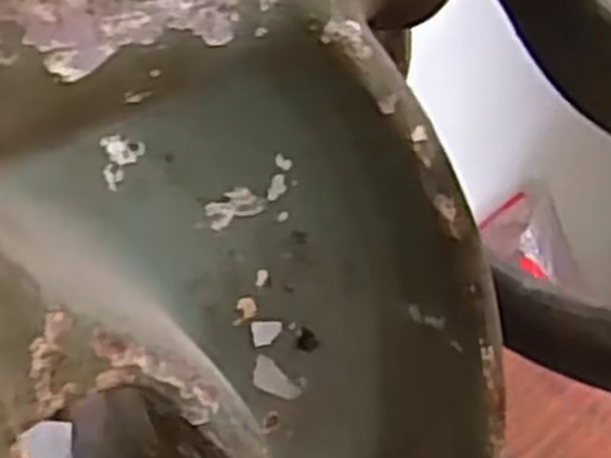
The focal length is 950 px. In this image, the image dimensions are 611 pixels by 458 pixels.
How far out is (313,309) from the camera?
0.360m

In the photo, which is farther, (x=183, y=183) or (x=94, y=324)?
(x=183, y=183)

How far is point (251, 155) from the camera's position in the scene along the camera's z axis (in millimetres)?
312

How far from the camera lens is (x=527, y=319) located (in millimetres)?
391

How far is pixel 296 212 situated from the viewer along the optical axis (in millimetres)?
332

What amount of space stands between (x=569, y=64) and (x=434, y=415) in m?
0.159

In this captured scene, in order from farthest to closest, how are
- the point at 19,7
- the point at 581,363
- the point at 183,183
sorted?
the point at 581,363 > the point at 183,183 > the point at 19,7

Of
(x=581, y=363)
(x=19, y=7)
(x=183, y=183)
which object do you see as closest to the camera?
(x=19, y=7)

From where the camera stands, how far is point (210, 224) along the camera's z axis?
0.313 metres

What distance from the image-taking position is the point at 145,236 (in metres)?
0.299

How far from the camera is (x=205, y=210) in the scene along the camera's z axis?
1.017 ft

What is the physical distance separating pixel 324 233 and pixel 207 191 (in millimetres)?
54

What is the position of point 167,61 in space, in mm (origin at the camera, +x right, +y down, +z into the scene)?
(-35, -43, 245)

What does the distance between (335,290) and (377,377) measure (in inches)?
2.39

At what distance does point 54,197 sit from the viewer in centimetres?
27.3

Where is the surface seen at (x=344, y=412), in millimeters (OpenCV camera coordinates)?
(17, 77, 399)

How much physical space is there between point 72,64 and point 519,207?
69.5 cm

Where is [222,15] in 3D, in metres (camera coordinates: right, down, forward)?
(-0.021, -0.055, 0.245)

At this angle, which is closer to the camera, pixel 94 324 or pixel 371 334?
pixel 94 324

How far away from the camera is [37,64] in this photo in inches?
8.74

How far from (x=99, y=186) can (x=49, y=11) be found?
0.074 metres

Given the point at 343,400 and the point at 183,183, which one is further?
the point at 343,400
